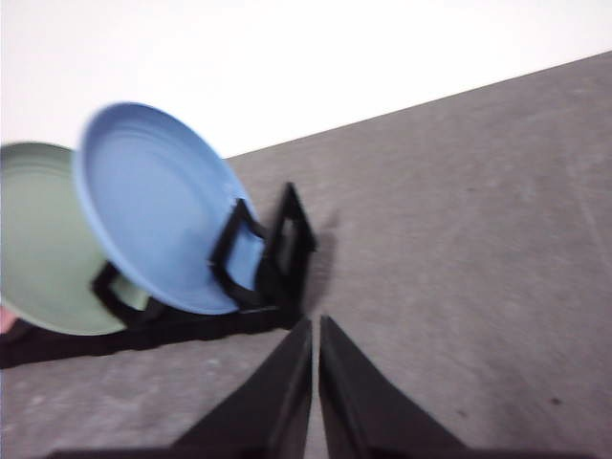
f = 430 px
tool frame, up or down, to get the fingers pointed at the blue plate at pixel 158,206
To aim directly at the blue plate at pixel 158,206, the end effector must shift, in its own frame, down.
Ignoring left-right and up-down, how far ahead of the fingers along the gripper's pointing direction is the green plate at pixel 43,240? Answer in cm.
26.6 cm in the pointing direction.
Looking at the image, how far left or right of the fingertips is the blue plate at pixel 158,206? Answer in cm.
Best guess: 13.7 cm left.
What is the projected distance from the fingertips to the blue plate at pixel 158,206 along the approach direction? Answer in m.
About 0.258 m, forward only.
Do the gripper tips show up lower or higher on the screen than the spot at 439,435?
In the photo, the gripper tips appear higher than the spot at 439,435.
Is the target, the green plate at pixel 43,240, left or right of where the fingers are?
I'm going with left.
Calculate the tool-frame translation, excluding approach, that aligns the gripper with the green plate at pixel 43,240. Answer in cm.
Move the gripper 25.0 cm left and 8.3 cm down.
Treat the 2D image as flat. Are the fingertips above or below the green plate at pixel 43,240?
In the 2D image, the fingertips are below the green plate at pixel 43,240.
